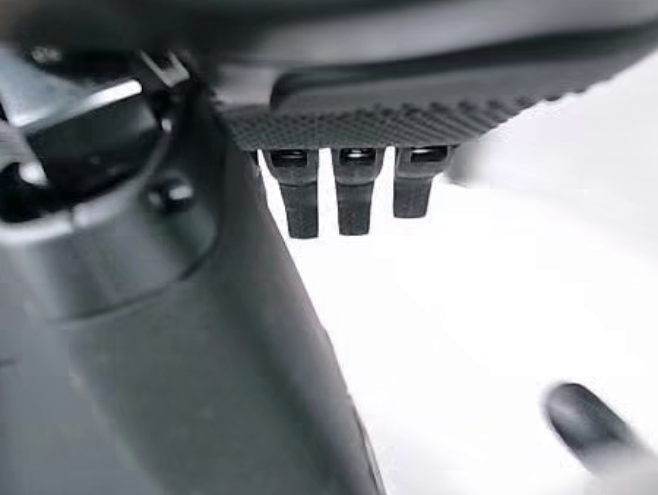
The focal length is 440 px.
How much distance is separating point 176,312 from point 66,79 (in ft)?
0.103

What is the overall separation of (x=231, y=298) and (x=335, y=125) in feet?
0.131

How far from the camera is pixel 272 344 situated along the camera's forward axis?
0.072 metres

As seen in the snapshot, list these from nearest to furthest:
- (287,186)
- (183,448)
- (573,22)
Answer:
(573,22) < (183,448) < (287,186)

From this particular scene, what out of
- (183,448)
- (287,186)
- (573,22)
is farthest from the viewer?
(287,186)

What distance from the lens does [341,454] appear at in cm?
9.0

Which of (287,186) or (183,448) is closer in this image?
(183,448)

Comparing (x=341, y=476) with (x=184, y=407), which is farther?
(x=341, y=476)

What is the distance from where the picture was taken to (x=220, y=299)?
0.063 m

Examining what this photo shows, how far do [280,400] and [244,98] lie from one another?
0.049 meters

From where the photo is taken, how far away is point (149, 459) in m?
0.071

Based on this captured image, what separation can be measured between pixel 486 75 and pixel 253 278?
0.042 m

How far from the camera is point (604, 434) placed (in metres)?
0.478

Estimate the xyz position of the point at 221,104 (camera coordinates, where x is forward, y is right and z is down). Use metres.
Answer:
(0.068, -0.017, -0.022)

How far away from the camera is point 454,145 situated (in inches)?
4.14

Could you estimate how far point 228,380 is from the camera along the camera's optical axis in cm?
6.9

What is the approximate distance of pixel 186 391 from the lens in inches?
2.63

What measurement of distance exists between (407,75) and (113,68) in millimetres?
35

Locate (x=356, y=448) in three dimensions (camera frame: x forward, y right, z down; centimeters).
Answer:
(9.7, 0.6, 4.5)

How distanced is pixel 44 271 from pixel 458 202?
0.632 metres

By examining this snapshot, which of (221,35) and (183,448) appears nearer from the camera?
(221,35)

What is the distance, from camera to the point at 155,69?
0.176 ft

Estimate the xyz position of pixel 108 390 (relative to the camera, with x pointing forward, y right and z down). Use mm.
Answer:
(63, -33, 21)
